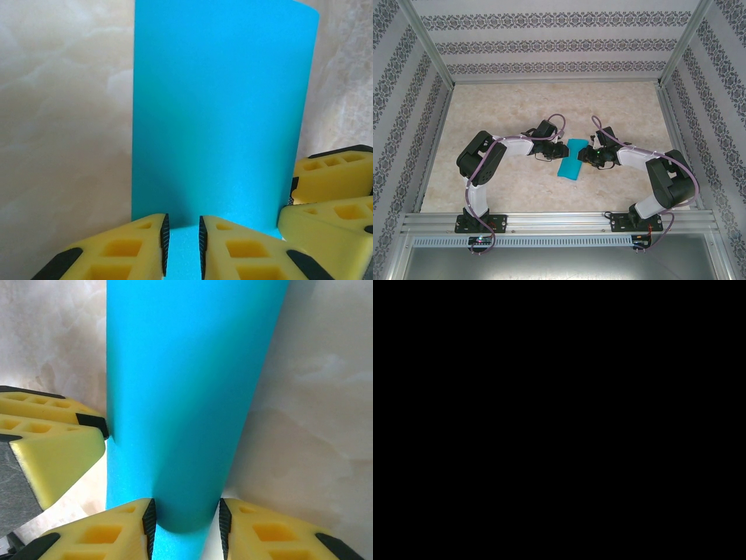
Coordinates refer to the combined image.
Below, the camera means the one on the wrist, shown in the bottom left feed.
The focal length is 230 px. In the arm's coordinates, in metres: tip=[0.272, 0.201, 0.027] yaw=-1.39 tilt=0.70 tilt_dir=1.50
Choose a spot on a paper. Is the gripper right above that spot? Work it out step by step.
Paper: at (187, 397)
Spot straight below the gripper: (188, 509)
Error right in the picture ≈ 0.004 m
Error up in the picture ≈ 0.048 m
Picture right, in the arm's axes = (cos(yaw), sin(yaw)) = (cos(-1.39), sin(-1.39)) = (0.180, -0.984)
Picture up, in the arm's axes = (-sin(yaw), cos(yaw)) = (0.984, 0.180)
Move = error right · picture right + error up · picture up = 0.004 · (0.180, -0.984) + 0.048 · (0.984, 0.180) = (0.048, 0.005) m
Target = tip + move = (0.272, 0.201) + (0.048, 0.005) = (0.320, 0.206) m
Length of the move = √(0.048² + 0.005²) = 0.048 m
Lined up (within 0.02 m)? 0.048 ≥ 0.02, so no
